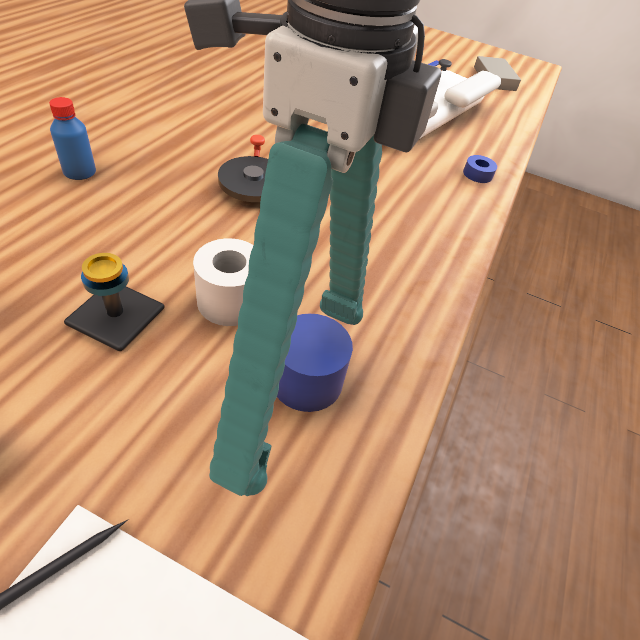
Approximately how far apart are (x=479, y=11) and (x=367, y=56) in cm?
235.1

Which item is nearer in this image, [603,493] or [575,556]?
[575,556]

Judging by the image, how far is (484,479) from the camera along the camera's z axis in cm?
136.8

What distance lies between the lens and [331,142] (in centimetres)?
25.6

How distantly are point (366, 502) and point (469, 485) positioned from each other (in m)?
0.934

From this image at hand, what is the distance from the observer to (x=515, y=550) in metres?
1.251

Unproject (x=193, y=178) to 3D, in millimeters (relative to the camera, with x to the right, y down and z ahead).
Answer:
(-221, -247, 868)

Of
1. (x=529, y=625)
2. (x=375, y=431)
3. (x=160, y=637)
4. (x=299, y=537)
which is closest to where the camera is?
(x=160, y=637)

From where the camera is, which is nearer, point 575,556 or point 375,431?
point 375,431

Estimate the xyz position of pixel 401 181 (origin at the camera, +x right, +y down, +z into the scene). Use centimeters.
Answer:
(15.5, -26.3, 94.2)

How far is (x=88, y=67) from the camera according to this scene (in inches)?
42.84

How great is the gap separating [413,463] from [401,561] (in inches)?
30.27

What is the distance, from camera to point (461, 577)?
1193 mm

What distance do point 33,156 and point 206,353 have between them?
52.6 centimetres

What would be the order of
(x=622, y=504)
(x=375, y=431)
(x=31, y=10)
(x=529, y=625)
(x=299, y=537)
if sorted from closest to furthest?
(x=299, y=537) < (x=375, y=431) < (x=529, y=625) < (x=31, y=10) < (x=622, y=504)

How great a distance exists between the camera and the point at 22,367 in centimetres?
58.3

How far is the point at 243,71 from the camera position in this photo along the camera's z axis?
3.834ft

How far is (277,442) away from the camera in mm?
560

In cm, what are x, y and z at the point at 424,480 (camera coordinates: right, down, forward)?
(28.3, 43.4, 134.4)

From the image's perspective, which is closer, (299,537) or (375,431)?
(299,537)

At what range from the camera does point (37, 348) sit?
0.602 m

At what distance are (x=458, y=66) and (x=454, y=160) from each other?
50.2cm

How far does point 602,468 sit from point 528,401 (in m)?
0.268
